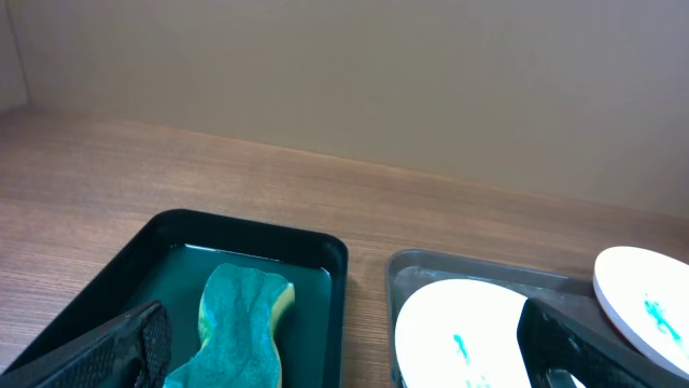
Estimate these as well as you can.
How far is point (113, 248) from where the picture was taken? Tell me briefly. Answer: Close to 33.5 centimeters.
Which of these two is further from the camera: point (168, 236), point (547, 139)? Answer in a sentence. Answer: My answer is point (547, 139).
What is the true 3D distance from point (168, 236) to point (421, 365)? Tell me briefly. Answer: Estimated: 25.9 centimeters.
Work out how far point (65, 28) is from the camera's viewpoint. Tell me briefly. Answer: Maybe 52.7 centimeters.
Of point (265, 218) and point (421, 365), which is a longer way from the camera? Tell me briefly. Answer: Farther: point (265, 218)
